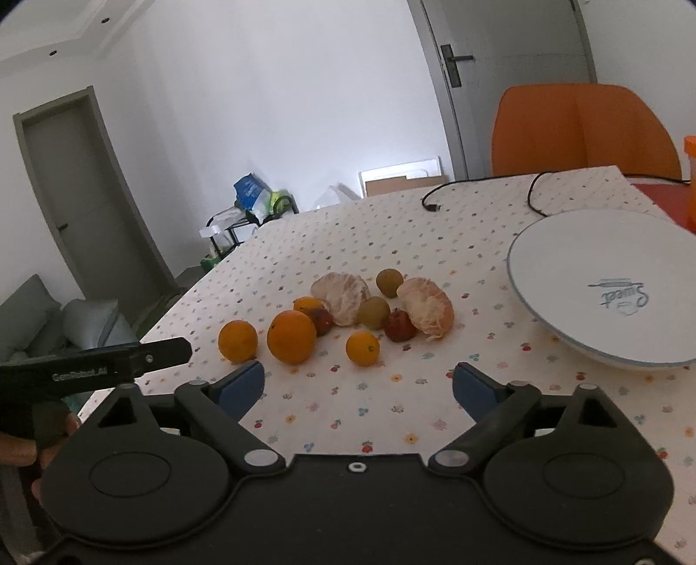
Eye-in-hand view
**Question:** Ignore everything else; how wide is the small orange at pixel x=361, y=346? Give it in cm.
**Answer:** 2.5

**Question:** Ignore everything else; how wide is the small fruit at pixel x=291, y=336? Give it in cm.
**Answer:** 3.9

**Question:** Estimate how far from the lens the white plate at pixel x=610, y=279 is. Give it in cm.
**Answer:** 21.5

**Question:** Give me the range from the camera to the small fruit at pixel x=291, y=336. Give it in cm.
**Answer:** 24.9

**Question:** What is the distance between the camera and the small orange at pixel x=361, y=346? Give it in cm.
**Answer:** 23.1

